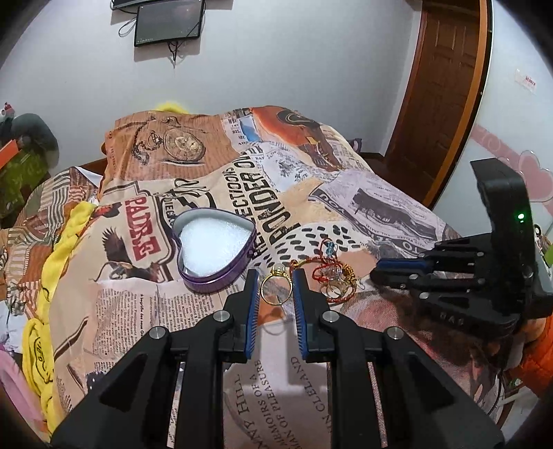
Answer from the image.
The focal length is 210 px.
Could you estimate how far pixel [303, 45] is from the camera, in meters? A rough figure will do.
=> 1.10 m, roughly.
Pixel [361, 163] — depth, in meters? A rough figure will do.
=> Roughly 0.59 m.
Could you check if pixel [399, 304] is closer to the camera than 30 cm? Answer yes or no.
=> Yes.
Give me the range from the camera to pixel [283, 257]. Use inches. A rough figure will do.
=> About 8 in from the camera.
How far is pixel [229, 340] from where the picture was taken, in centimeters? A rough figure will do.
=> I'd say 7 cm.
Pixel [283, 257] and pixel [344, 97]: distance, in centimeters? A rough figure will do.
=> About 179 cm apart.
